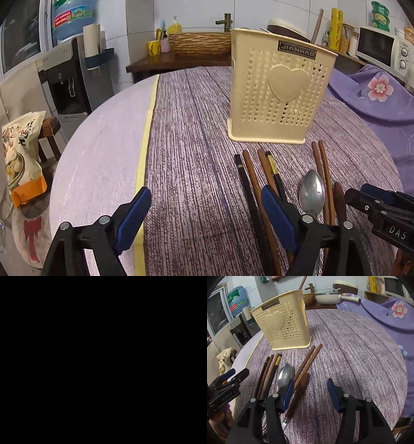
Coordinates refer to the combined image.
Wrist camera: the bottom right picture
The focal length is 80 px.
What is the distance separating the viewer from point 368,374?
5.13 inches

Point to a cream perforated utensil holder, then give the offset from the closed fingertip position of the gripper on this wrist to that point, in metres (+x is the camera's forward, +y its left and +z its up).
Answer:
(280,327), offset (0.052, 0.076, 0.117)

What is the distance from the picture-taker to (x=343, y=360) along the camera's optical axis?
16.8 cm

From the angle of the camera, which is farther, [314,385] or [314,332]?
[314,332]

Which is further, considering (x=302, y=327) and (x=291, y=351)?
(x=291, y=351)

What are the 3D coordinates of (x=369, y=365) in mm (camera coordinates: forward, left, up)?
(142, -132, -14)

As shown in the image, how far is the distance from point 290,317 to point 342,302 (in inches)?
26.53

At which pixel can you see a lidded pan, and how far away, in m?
(327, 298), 0.534 m

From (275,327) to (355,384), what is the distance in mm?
222

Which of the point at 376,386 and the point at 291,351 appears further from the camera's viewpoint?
the point at 291,351

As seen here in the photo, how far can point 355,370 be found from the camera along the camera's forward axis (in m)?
0.145

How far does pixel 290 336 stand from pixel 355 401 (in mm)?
200

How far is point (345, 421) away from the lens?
1.63 inches

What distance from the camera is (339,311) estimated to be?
412mm

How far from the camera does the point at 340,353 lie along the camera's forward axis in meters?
0.184

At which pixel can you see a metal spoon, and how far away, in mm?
[284,375], 149 mm

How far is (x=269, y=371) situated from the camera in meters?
0.191

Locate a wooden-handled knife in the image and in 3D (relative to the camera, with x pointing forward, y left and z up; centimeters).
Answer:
(300, 392), at (13.6, 1.8, -6.0)

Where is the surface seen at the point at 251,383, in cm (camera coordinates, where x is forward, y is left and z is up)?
(17.3, 16.9, -7.0)

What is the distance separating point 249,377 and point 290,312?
0.221 metres

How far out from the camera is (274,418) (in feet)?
0.143
